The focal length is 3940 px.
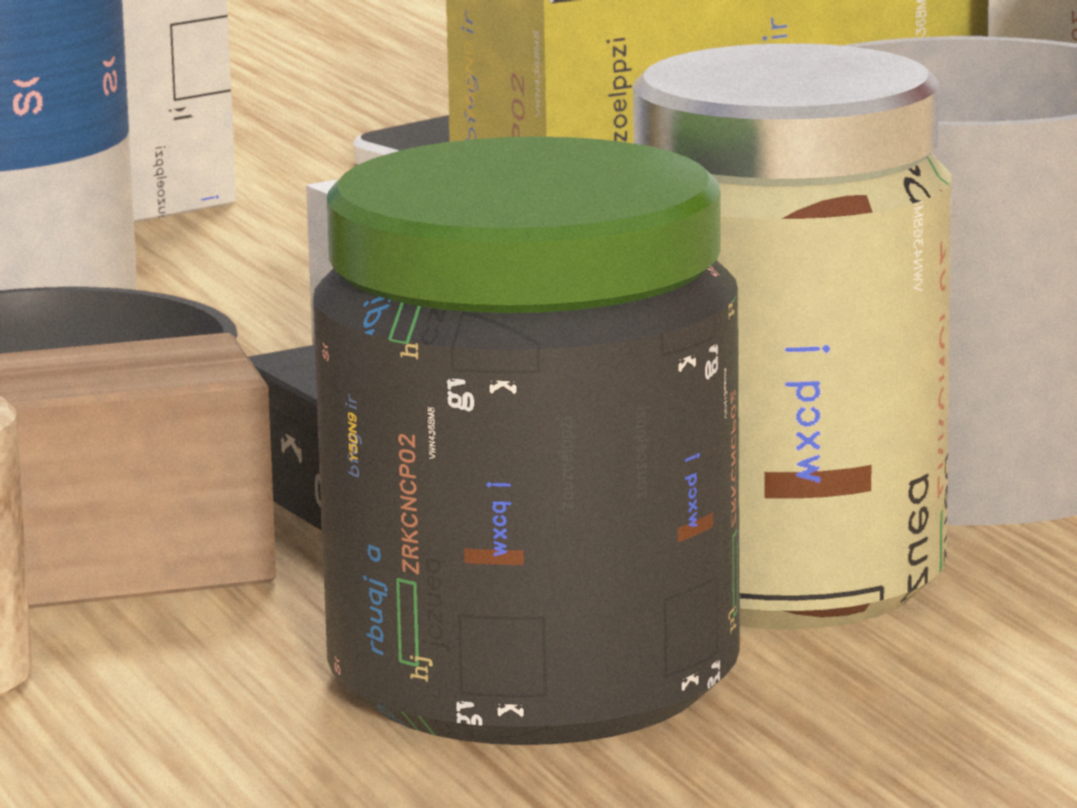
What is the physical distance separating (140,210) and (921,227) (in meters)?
0.36

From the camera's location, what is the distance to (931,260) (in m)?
0.73

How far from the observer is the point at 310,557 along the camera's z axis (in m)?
0.79

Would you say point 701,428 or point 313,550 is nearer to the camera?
point 701,428

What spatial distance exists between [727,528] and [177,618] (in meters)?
0.12

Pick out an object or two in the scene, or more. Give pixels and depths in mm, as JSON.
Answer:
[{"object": "jar", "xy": [529, 438], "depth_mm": 672}]

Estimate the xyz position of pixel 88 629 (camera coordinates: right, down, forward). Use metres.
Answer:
(-0.086, 0.043, 0.755)

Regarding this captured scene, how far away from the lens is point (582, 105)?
0.96 m

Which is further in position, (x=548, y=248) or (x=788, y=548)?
(x=788, y=548)

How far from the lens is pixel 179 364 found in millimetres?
777

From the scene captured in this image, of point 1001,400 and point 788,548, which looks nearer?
point 788,548

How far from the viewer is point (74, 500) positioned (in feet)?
2.50

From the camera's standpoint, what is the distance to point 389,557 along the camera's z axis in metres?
0.69

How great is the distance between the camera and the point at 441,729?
696 mm

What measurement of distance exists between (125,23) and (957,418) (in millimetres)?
321

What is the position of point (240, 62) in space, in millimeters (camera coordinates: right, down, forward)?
(-94, -107, 1235)

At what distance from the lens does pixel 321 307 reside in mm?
693

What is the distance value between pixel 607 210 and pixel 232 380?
11.8cm
